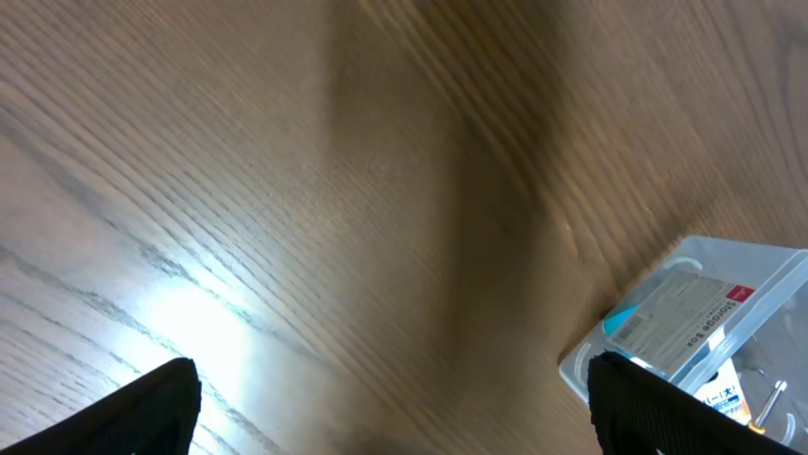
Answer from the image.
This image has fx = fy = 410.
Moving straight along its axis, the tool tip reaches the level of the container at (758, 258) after 17 cm.
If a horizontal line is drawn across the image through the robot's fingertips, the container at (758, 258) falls above it.
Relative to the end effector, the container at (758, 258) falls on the right.
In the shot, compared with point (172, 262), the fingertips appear lower.
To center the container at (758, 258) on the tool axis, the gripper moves 24 cm to the right and 7 cm down.
